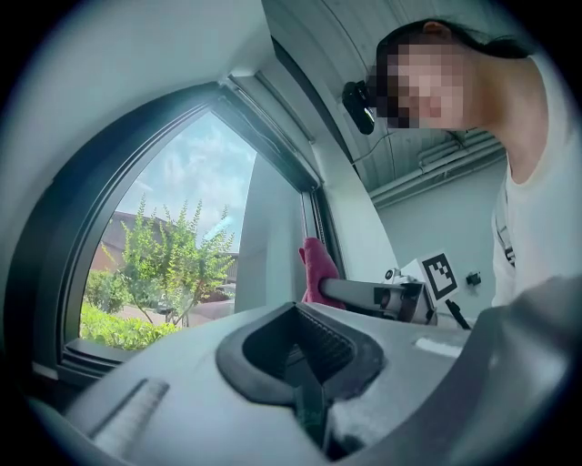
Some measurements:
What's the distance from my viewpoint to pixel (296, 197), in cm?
82.5
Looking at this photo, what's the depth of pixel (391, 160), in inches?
63.8
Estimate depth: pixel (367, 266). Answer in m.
0.530
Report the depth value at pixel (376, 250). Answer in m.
0.530
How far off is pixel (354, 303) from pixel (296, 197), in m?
0.747
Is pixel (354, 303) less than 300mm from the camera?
yes
